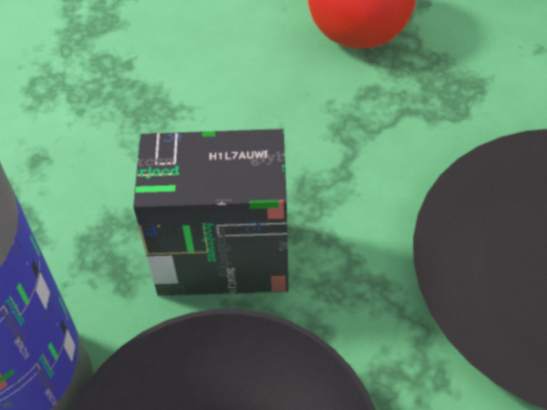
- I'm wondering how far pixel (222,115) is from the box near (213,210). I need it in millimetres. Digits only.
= 163
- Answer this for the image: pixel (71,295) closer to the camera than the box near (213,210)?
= no
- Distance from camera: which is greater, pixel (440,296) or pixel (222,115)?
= pixel (222,115)
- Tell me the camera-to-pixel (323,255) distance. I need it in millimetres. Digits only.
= 506
